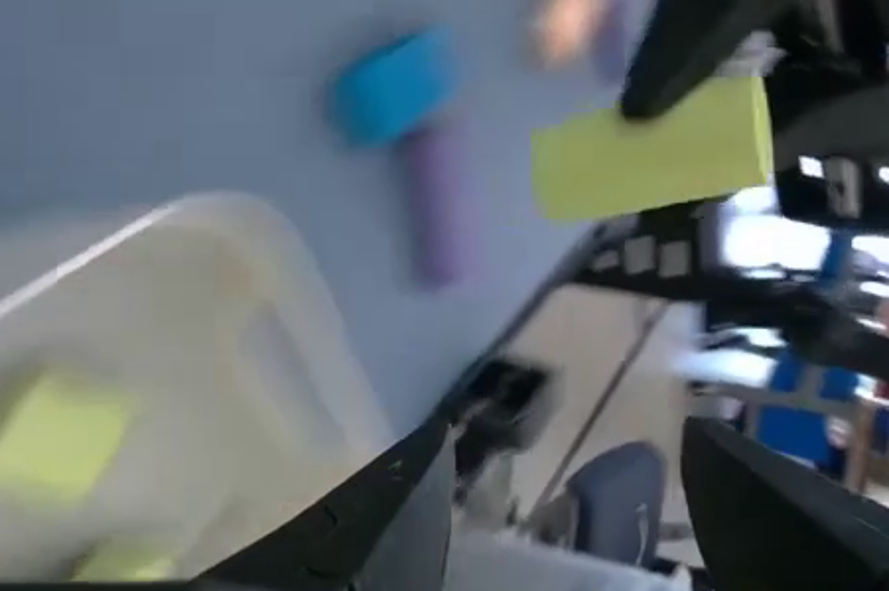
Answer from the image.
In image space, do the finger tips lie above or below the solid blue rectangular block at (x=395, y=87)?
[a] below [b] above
[a] below
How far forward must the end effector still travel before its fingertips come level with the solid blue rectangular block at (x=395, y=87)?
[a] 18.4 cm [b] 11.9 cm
[a] 18.4 cm
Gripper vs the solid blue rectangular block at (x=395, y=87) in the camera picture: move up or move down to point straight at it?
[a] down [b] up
[b] up
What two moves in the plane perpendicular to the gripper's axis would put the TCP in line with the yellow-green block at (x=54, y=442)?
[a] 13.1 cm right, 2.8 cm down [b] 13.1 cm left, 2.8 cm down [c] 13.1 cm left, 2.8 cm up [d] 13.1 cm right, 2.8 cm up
[b] 13.1 cm left, 2.8 cm down
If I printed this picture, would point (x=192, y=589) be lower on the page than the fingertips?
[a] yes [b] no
[a] yes
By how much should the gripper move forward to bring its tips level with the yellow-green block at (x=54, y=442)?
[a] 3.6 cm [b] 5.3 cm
[b] 5.3 cm
